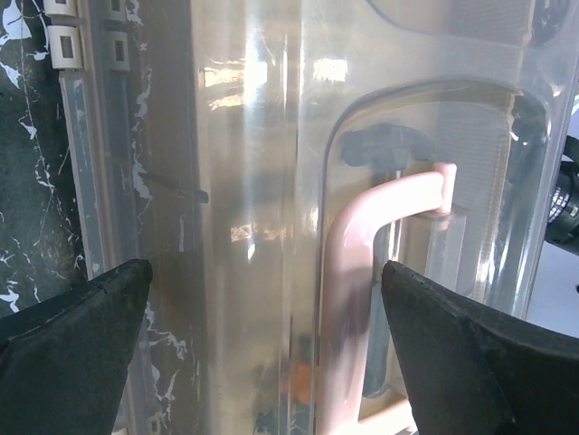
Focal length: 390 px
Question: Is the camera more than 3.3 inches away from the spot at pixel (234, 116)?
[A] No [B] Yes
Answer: B

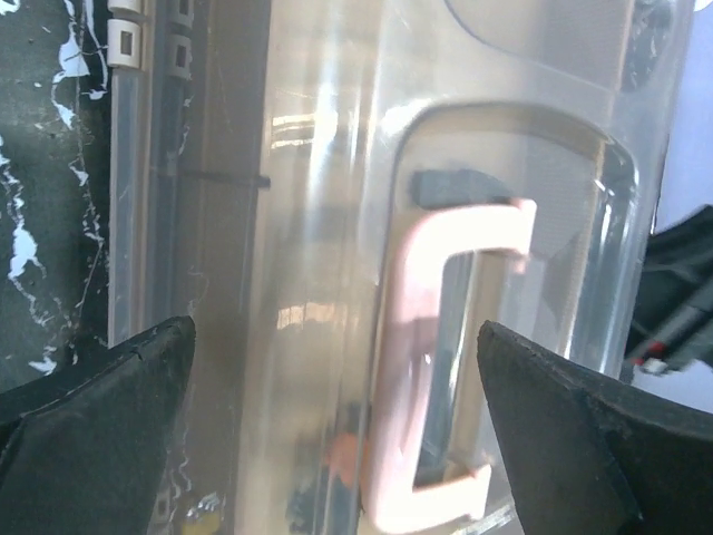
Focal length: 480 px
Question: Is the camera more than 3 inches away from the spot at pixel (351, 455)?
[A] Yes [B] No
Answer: A

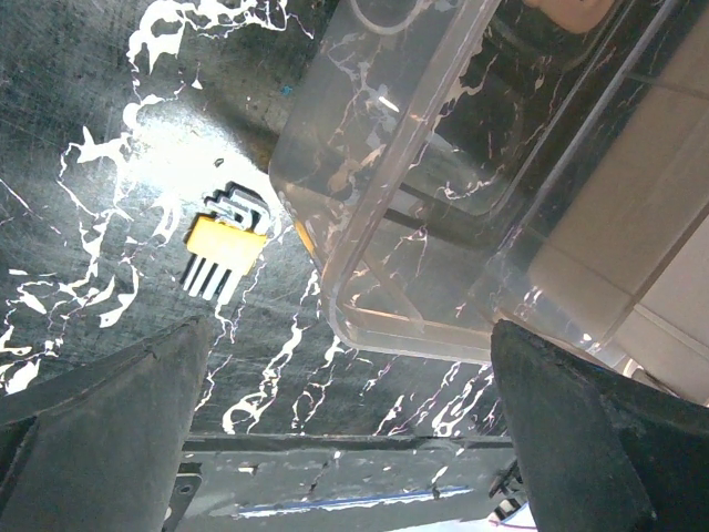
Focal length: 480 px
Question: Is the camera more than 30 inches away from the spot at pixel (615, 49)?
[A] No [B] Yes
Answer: A

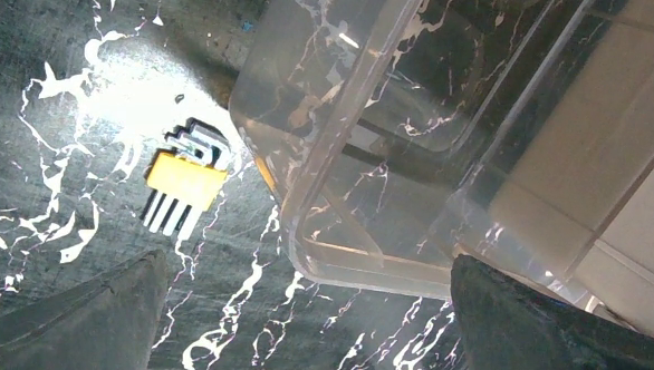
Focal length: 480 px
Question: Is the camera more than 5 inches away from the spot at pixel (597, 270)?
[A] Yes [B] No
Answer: A

